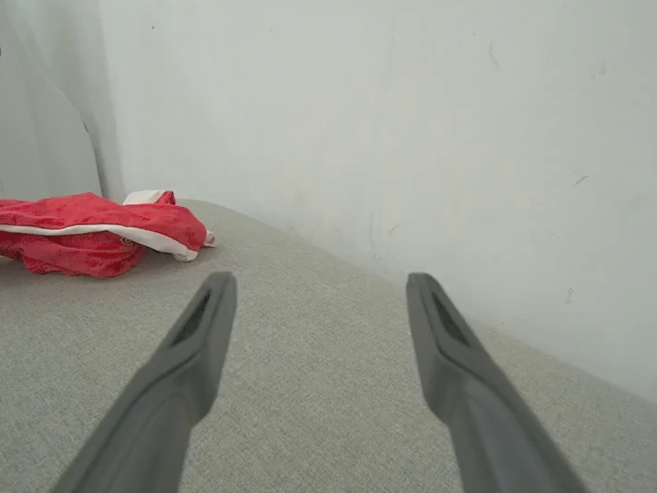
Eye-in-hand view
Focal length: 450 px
Please compare the spot at pixel (356, 393) and the spot at pixel (440, 220) and say which is nearer to the camera. Reply in plain English.
Answer:
The spot at pixel (356, 393), by the look of it.
What distance separates the spot at pixel (442, 487) from the camera? Answer in mm. Reply in plain English.
Answer:
I'd estimate 254 mm.
Work out whether the spot at pixel (415, 467) or the spot at pixel (92, 353) is the more distant one. Reply in plain English.
Answer:
That's the spot at pixel (92, 353).
Distance of the spot at pixel (143, 168) from the lens? Answer in mm. Reply in plain English.
Answer:
About 1012 mm.
From where this photo was taken, how far away is the spot at pixel (642, 210)? Answer in mm. Reply in plain English.
Answer:
It's 423 mm away.
